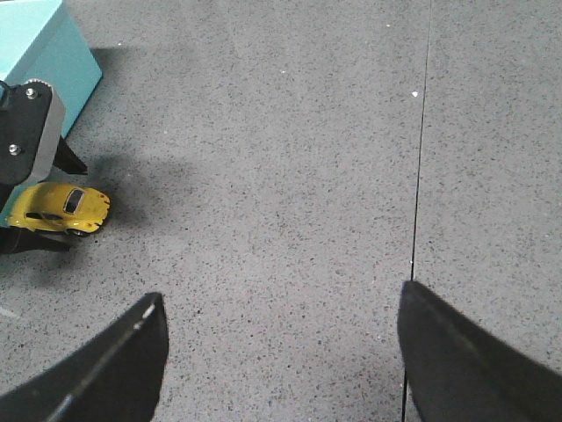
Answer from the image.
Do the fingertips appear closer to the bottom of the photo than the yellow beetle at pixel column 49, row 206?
Yes.

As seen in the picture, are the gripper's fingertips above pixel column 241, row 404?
Yes.

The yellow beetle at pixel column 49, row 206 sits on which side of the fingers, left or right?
Left.

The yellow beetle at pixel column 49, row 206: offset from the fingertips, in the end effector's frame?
Left: 0.218 m, then down: 0.076 m, then forward: 0.279 m.

